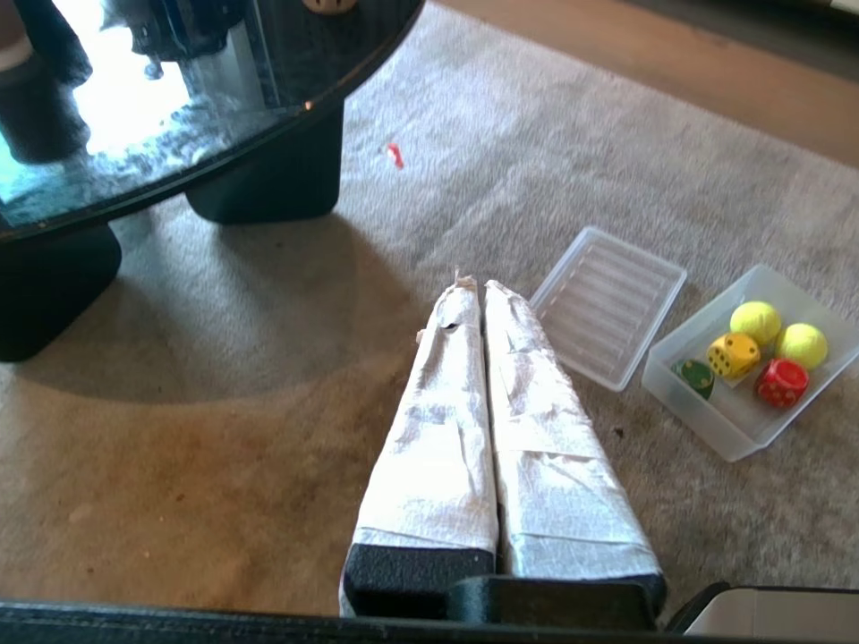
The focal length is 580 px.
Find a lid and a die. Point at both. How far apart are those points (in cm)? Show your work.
Lid: at (608, 292), depth ≈ 92.9 cm
Die: at (735, 356), depth ≈ 80.6 cm
Difference in the image plane ≈ 17.1 cm
Depth difference = 92.9 − 80.6 = 12.3 cm
Total distance = √(difference in the image plane² + depth difference²) = √(17.1² + 12.3²) = 21.1 cm
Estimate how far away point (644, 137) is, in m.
1.164
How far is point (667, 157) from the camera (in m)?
1.128
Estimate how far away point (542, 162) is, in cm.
111.8
